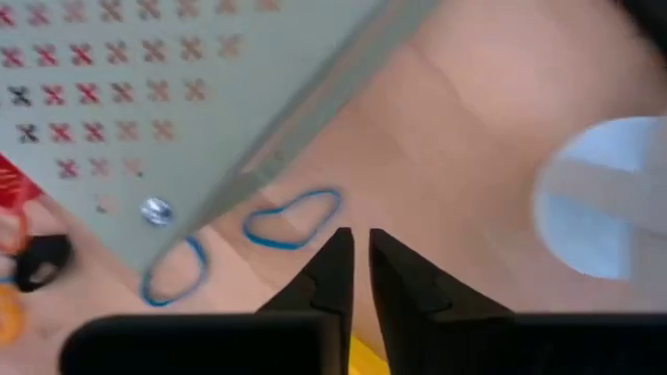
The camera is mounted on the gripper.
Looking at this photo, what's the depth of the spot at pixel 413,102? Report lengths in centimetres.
22.0
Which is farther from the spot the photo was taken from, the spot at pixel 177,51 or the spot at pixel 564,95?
spot at pixel 564,95
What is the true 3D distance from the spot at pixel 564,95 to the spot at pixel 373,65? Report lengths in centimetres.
12.1
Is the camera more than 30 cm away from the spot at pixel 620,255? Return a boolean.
false
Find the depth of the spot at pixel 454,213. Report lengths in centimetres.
23.0
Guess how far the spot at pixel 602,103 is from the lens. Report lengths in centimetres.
20.8
